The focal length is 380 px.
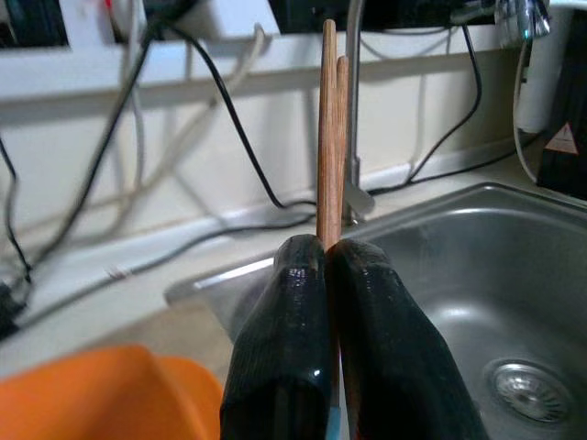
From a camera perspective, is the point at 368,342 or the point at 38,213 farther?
the point at 38,213

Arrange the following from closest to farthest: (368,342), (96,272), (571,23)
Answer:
(368,342) → (96,272) → (571,23)

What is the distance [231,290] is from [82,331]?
0.471 feet

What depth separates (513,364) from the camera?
52.1cm

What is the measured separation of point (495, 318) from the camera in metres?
0.574

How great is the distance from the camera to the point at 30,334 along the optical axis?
347 mm

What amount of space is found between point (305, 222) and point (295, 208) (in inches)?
0.94

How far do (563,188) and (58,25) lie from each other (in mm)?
672

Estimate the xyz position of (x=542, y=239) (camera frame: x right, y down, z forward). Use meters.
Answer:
(0.340, 0.022, 0.517)

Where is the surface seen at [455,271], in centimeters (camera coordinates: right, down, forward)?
(24.4, 7.5, 57.9)

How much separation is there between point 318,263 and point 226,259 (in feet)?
1.249

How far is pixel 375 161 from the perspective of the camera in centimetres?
58.6

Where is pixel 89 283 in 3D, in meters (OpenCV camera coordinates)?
(-0.226, 0.065, 0.400)

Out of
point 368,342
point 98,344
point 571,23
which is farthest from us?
point 571,23

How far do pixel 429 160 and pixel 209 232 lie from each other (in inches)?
15.55

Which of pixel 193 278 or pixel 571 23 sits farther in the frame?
pixel 571 23

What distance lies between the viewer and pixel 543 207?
1.744ft

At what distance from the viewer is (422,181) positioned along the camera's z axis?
0.629 m

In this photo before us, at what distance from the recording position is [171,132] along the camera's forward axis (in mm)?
411

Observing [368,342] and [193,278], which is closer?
[368,342]

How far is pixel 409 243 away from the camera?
1.738ft

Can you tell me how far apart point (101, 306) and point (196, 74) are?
0.838 ft

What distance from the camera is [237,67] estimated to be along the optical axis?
0.386m
